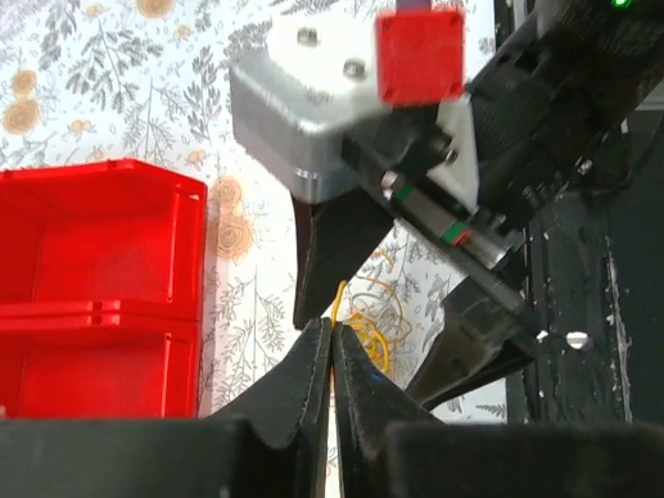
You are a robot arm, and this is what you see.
> Please tell me the depth of point column 3, row 12 as seen from the camera.
56.2 centimeters
> Estimate the distance between the camera and point column 98, row 321.
36.4 centimeters
> Please report the distance between the lens and point column 28, row 81.
52.9 centimeters
